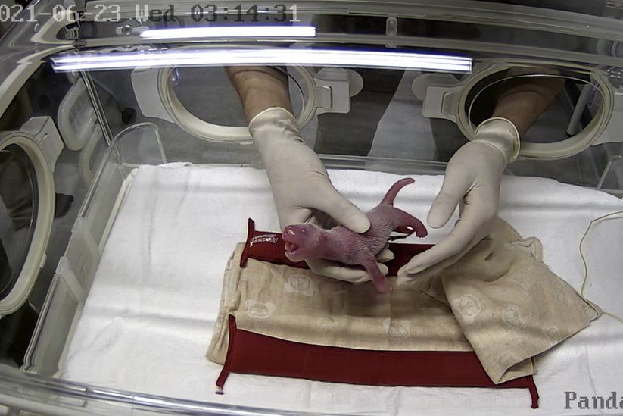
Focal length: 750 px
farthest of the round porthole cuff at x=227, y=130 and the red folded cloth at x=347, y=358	round porthole cuff
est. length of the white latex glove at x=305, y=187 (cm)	21.2
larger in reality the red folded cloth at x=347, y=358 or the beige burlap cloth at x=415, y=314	beige burlap cloth
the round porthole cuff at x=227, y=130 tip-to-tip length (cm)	18.6
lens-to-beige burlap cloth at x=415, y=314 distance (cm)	81.9
